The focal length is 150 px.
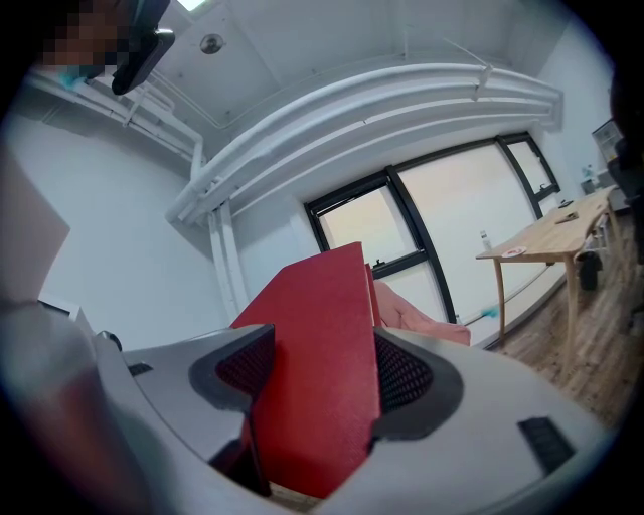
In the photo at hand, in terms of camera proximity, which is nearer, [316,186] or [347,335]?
[347,335]

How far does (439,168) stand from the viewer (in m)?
1.174

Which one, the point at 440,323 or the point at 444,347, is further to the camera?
the point at 440,323

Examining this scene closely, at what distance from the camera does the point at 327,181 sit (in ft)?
4.146

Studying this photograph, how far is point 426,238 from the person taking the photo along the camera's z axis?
112.5 cm

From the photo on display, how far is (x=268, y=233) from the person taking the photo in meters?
1.290

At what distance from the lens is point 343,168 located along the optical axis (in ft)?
3.764

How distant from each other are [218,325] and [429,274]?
1986 mm

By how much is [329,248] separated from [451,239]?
3.689 ft

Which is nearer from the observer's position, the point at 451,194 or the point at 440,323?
the point at 440,323

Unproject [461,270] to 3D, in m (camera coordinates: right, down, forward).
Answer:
(1.212, 0.141, 1.060)

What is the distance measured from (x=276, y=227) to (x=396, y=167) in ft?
4.169

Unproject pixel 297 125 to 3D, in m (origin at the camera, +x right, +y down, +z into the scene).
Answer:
(-0.186, -0.910, 0.871)

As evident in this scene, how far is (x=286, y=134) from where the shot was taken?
89.4 cm

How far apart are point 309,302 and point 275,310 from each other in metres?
0.032

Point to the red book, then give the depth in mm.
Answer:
(317, 372), 69 mm

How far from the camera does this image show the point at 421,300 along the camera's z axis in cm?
117.6

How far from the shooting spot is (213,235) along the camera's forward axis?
1203 millimetres
